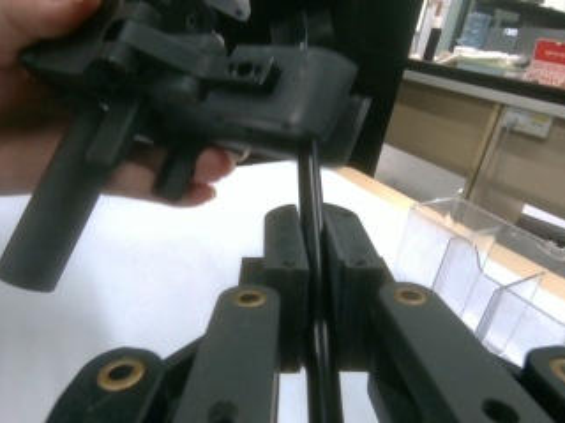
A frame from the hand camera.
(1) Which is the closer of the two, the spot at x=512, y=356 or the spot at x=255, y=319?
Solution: The spot at x=255, y=319.
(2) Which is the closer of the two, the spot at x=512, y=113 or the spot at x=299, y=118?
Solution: The spot at x=299, y=118.
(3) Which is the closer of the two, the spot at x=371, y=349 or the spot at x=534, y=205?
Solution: The spot at x=371, y=349.
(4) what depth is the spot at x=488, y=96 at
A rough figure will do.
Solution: 1478 mm.
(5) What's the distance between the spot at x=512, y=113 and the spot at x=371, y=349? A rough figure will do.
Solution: 1667 mm.
